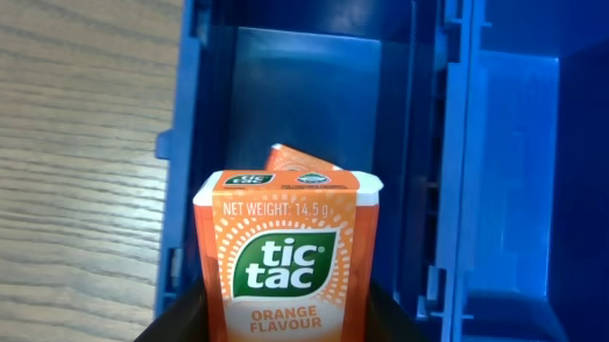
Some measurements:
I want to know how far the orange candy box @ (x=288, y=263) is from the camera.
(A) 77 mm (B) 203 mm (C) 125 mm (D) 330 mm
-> A
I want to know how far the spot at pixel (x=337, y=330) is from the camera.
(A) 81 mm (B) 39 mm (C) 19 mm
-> A
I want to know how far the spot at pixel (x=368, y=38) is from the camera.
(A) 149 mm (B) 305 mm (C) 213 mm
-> C
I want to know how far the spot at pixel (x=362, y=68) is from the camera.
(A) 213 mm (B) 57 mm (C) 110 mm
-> A
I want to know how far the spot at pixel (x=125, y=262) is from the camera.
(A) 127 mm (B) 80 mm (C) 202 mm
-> C
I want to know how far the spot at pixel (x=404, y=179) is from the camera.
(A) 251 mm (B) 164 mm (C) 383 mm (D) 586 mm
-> B
